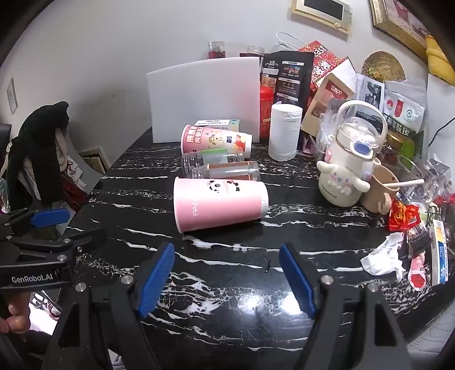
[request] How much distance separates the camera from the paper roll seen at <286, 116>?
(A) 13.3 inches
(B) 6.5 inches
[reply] (A) 13.3 inches
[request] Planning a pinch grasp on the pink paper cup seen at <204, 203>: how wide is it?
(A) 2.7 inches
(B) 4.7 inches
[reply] (A) 2.7 inches
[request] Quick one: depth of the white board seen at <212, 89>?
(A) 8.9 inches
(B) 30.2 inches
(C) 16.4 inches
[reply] (C) 16.4 inches
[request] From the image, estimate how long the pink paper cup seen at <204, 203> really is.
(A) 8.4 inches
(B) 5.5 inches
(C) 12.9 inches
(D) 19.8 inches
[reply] (B) 5.5 inches
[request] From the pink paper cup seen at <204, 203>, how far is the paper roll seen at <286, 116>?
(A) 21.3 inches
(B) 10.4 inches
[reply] (B) 10.4 inches
